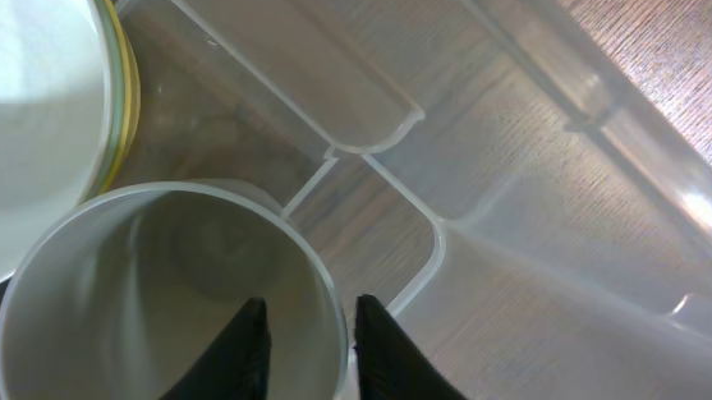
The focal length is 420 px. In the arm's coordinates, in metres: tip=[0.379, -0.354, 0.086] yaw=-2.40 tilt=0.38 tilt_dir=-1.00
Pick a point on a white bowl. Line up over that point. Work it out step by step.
White bowl: pixel (9, 104)
Where the gripper would land: (300, 229)
Gap right in the image ~ -0.106 m
Gap up in the image ~ 0.052 m
Image right, in the arm's axes = (cos(yaw), sin(yaw)) = (cos(-2.40), sin(-2.40)) = (-0.737, -0.675)
Image up, in the arm's axes = (-sin(yaw), cos(yaw)) = (0.675, -0.737)
Move = gap right * image right + gap up * image up = -0.106 * (-0.737, -0.675) + 0.052 * (0.675, -0.737) = (0.113, 0.033) m
Goal = tip + move = (0.379, -0.354) + (0.113, 0.033) = (0.492, -0.321) m
Length of the move = sqrt(0.113**2 + 0.033**2) = 0.118 m
Lined up already (within 0.02 m)? 0.118 >= 0.02, so no
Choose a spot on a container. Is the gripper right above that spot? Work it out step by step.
Container: pixel (481, 191)
Where the gripper would land: (300, 229)
Gap right in the image ~ 0.083 m
Gap up in the image ~ 0.017 m
Image right, in the arm's axes = (cos(yaw), sin(yaw)) = (cos(-2.40), sin(-2.40)) = (-0.737, -0.675)
Image up, in the arm's axes = (-sin(yaw), cos(yaw)) = (0.675, -0.737)
Move = gap right * image right + gap up * image up = 0.083 * (-0.737, -0.675) + 0.017 * (0.675, -0.737) = (-0.050, -0.069) m
Goal = tip + move = (0.379, -0.354) + (-0.050, -0.069) = (0.329, -0.423) m
Length of the move = sqrt((-0.050)**2 + (-0.069)**2) = 0.085 m
Lined up (within 0.02 m)? 0.085 >= 0.02, so no
